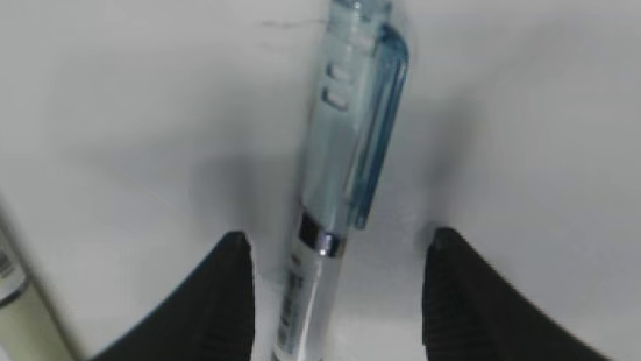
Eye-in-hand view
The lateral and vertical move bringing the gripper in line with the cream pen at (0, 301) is 75 millimetres to the left and 16 millimetres down.
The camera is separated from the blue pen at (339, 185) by 111 millimetres.
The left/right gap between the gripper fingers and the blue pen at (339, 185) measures 1 millimetre to the right.
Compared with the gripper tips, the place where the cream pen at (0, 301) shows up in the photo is lower.
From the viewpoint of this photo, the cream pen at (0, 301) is 129 millimetres away.
